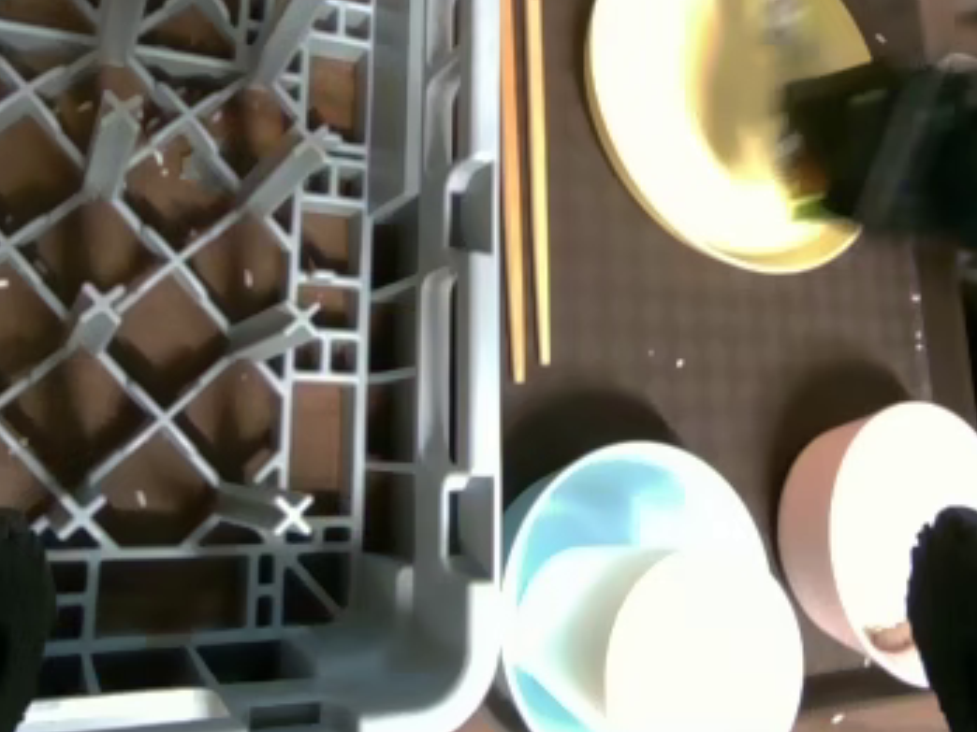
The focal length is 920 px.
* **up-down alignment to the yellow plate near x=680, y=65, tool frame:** 2.0 inches down.
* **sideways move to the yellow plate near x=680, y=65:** 4.1 inches to the right.
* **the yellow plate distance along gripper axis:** 14.7 inches.
